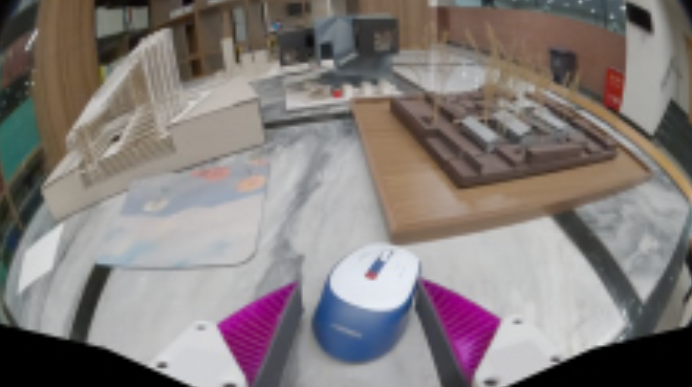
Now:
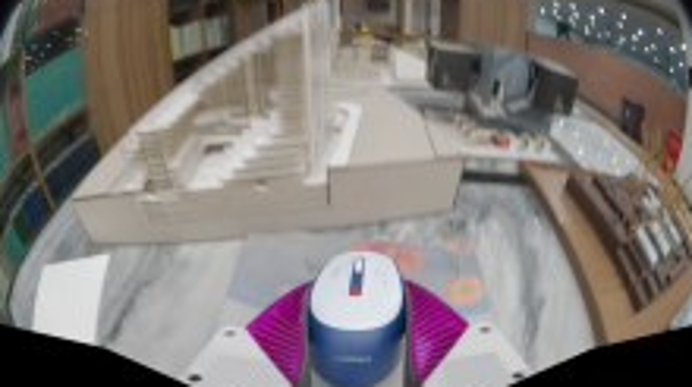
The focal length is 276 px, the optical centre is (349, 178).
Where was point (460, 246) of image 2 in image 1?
[260, 161]
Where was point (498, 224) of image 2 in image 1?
[302, 144]
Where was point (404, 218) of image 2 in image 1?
[229, 153]
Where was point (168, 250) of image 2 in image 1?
[95, 207]
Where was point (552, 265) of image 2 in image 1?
[343, 162]
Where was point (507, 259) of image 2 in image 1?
[298, 163]
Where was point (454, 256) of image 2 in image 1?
[253, 167]
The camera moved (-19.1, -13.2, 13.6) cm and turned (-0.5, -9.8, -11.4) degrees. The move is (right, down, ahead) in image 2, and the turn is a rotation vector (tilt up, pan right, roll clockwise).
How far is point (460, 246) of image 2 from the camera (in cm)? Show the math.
Match in image 1: (260, 161)
Lens distortion: too large to triangulate
Depth ≈ 30.2 cm
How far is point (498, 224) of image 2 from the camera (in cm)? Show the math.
Match in image 1: (302, 144)
Lens distortion: too large to triangulate
Depth ≈ 33.3 cm
